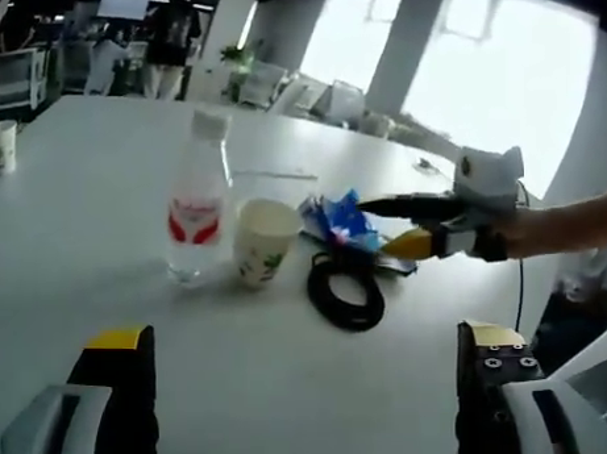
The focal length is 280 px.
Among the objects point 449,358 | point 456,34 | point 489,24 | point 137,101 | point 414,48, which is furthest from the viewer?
point 414,48

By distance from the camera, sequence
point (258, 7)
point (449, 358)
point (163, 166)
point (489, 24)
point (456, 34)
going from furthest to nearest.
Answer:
point (258, 7) → point (456, 34) → point (489, 24) → point (163, 166) → point (449, 358)

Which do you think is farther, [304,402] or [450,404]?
[450,404]

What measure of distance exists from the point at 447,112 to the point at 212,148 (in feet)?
8.791

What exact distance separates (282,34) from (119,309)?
18.083 feet

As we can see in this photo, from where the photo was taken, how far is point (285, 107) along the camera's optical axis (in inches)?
72.31

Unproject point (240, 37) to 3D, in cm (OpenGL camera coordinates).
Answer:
(-126.5, 379.0, -456.0)

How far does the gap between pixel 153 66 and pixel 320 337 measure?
8.916 feet

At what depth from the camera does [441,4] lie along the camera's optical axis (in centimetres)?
194.9

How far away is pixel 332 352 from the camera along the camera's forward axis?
0.268 meters

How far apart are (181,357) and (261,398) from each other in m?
0.077

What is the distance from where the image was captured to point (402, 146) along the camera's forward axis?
1.517 metres

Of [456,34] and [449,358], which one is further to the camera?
[456,34]

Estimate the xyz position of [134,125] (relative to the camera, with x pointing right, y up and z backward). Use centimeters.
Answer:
(-43.1, 25.3, -58.3)

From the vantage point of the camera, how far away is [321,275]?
0.350 meters

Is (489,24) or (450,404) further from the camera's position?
(489,24)

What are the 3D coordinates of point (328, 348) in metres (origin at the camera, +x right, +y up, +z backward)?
(0.026, -0.126, -0.271)

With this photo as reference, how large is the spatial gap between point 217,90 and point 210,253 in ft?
10.381

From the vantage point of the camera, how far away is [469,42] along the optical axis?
186.6 centimetres

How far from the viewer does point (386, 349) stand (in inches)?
11.38

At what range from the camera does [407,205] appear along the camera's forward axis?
33.2cm

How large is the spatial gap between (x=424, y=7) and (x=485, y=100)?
51.89 inches

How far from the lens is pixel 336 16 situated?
10.673 feet
